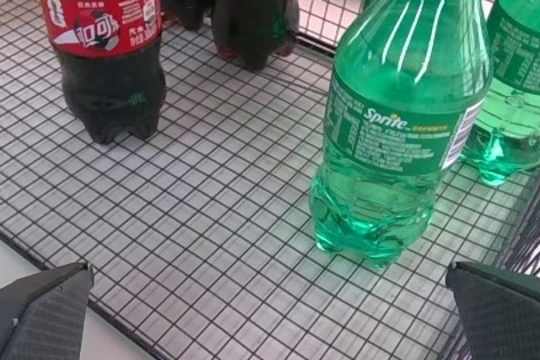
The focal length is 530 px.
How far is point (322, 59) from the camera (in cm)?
39.3
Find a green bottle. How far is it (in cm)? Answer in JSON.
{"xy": [402, 106], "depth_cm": 20.5}
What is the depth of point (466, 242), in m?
0.288
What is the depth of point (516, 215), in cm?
30.1
